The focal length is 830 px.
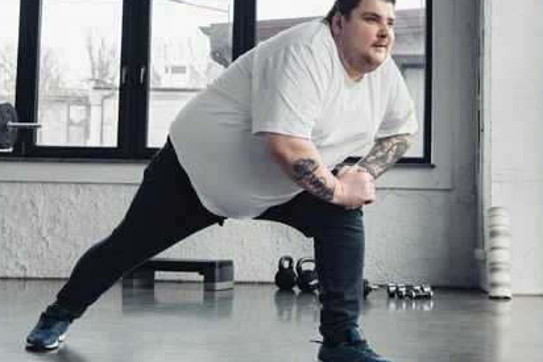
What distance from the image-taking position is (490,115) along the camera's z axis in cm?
468

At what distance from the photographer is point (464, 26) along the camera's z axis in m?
5.18

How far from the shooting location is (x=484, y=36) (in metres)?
4.91

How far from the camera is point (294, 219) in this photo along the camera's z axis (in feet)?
7.53

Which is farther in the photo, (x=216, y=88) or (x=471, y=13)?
(x=471, y=13)

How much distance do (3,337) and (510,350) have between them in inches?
64.9

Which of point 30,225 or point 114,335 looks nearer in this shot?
point 114,335

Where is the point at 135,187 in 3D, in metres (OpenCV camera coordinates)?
(-0.87, 0.04, 5.34)

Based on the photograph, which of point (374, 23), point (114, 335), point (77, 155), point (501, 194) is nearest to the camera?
point (374, 23)

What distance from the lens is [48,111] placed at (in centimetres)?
556

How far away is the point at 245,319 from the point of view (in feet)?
11.1

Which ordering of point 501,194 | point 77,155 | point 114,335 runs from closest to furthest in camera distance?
point 114,335
point 501,194
point 77,155

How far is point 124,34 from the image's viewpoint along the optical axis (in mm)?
5497

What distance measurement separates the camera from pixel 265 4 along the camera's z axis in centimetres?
544

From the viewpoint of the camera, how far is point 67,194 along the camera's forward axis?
541 cm

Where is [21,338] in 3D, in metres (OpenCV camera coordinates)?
(-0.81, 0.51, 2.78)

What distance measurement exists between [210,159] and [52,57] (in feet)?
12.1

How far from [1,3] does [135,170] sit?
1.48 metres

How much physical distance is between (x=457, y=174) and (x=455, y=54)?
2.49 ft

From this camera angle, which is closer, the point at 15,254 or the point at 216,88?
the point at 216,88

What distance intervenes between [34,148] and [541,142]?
3190 millimetres

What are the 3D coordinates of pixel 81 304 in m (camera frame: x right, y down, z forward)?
(-0.58, 0.38, 2.58)

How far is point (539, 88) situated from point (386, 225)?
1.26 m
